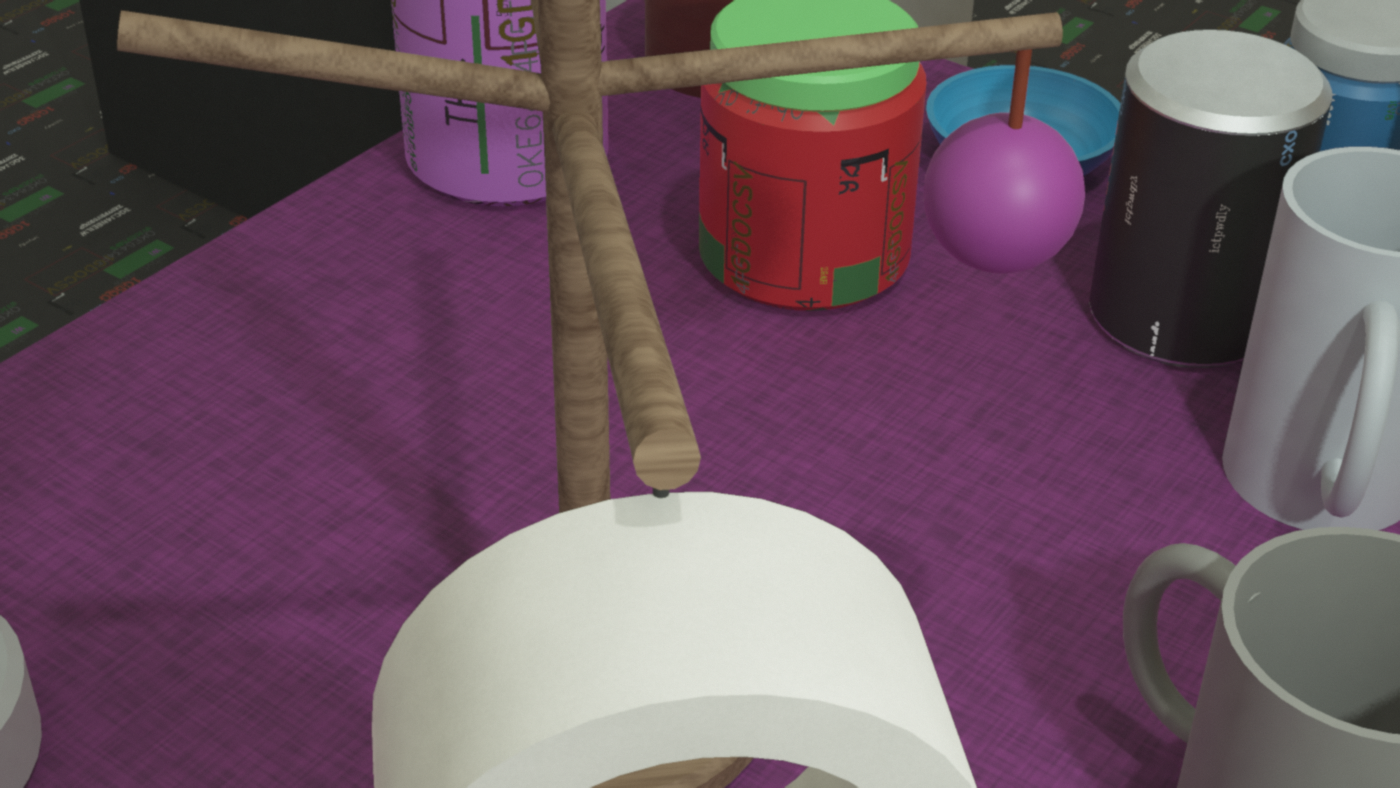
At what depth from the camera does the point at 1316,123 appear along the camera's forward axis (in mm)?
707

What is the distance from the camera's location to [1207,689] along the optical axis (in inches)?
20.76

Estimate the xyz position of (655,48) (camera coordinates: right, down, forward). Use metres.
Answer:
(-0.021, -0.162, 0.931)

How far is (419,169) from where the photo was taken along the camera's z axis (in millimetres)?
852

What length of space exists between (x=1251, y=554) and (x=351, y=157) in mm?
1987

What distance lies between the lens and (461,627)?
0.331 m

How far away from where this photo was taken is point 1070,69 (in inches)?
112.84

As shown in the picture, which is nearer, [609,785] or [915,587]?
[609,785]

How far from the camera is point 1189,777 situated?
0.545 m

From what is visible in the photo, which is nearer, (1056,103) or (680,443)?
(680,443)

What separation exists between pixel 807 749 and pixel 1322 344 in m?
0.390

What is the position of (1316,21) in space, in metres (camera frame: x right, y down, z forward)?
(0.231, -0.140, 0.746)

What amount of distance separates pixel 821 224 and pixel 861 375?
60 millimetres

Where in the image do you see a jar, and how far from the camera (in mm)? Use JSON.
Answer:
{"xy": [810, 162], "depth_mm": 743}

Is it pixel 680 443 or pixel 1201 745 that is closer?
pixel 680 443

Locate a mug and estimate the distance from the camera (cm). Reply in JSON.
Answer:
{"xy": [1303, 640], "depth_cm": 56.4}

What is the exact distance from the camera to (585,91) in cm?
48.7

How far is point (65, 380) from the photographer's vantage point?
2.459 feet

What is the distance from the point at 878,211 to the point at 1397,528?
222mm
